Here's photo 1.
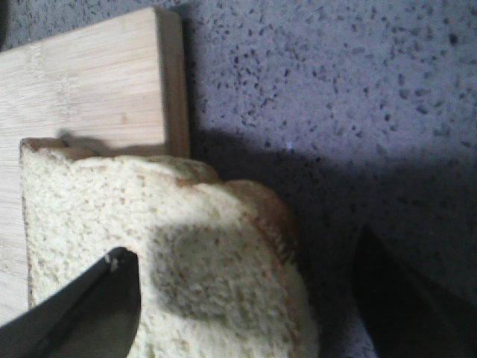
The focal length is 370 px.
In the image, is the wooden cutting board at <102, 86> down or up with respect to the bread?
up
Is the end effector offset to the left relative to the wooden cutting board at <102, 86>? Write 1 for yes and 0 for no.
0
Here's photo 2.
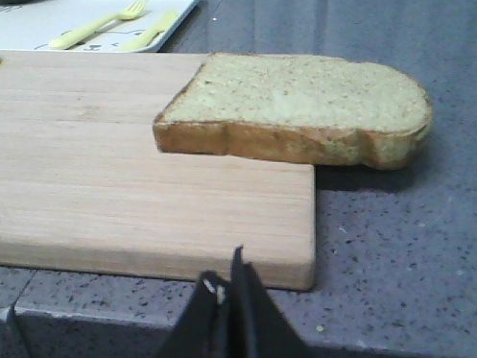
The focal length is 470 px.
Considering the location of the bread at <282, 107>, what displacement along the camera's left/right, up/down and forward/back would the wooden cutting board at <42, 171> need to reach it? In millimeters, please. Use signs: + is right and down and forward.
[125, -35, 12]
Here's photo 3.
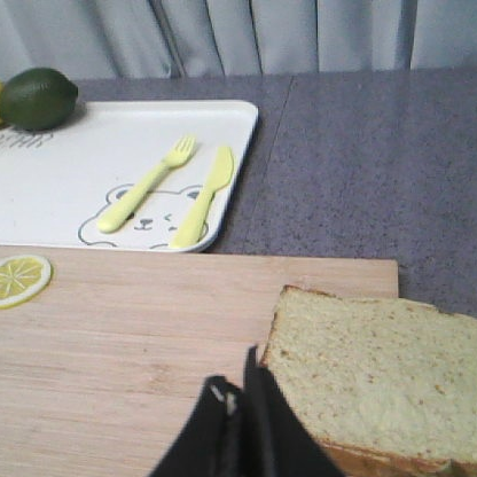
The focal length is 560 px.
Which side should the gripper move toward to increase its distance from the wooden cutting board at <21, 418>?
right
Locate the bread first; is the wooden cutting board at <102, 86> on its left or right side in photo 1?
left
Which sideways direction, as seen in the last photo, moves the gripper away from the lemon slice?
right
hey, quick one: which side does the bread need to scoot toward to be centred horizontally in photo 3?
left
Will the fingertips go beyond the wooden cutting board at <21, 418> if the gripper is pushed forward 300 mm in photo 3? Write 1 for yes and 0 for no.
1
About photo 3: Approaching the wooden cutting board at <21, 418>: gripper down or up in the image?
down
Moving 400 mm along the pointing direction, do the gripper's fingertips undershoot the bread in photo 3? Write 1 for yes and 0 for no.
0
